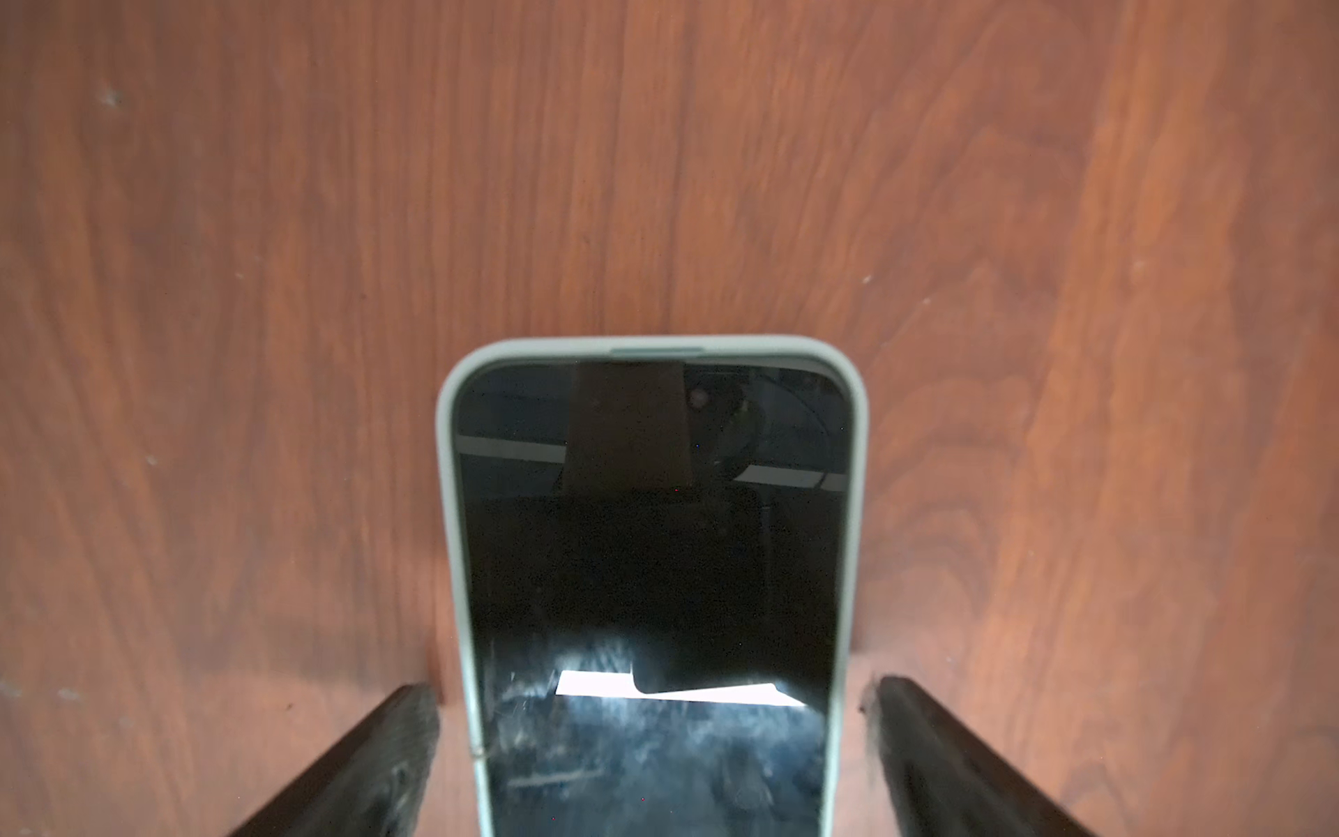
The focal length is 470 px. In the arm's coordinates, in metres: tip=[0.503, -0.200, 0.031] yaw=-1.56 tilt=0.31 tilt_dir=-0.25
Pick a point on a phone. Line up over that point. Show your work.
Phone: pixel (651, 543)
Spot straight below the gripper: (659, 680)
Offset right in the picture ≈ -0.001 m
Offset up in the picture ≈ 0.029 m
Picture right, in the arm's axes = (cos(yaw), sin(yaw)) = (cos(-1.56), sin(-1.56)) = (0.011, -1.000)
Picture up, in the arm's axes = (-sin(yaw), cos(yaw)) = (1.000, 0.011)
Move = offset right × picture right + offset up × picture up = -0.001 × (0.011, -1.000) + 0.029 × (1.000, 0.011) = (0.029, 0.001) m
New position = tip + move = (0.503, -0.200) + (0.029, 0.001) = (0.532, -0.199) m
Distance to move = √(0.029² + 0.001²) = 0.029 m
Already lined up (within 0.02 m)? 0.029 ≥ 0.02, so no
